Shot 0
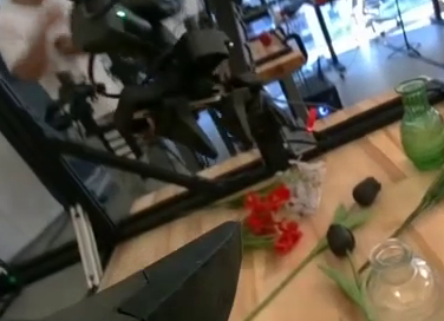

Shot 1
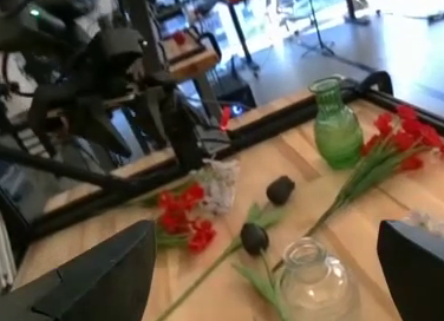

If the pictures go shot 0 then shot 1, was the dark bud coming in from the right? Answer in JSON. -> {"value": "yes"}
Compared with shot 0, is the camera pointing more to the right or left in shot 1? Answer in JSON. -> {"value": "right"}
